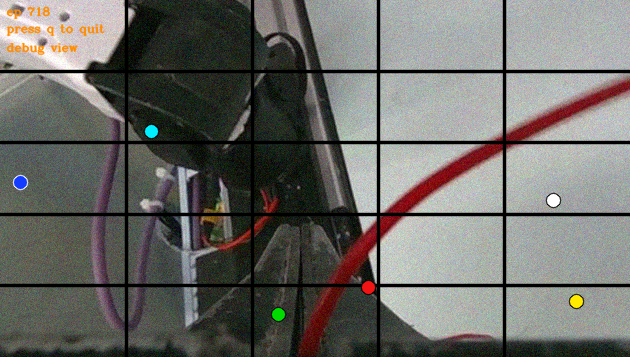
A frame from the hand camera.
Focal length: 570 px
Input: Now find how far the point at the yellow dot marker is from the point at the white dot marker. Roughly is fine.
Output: approx 5 cm
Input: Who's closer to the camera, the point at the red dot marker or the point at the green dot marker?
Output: That would be the point at the green dot marker.
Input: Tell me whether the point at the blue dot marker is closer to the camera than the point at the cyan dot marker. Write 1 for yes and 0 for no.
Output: 0
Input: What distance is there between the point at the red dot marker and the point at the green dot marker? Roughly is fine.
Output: Estimated: 26 cm.
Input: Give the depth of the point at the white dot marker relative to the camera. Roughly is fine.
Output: That's 31 cm.
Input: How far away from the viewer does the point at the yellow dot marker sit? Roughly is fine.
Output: It's 28 cm away.
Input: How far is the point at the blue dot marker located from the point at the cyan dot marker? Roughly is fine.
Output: About 32 cm, straight-line.
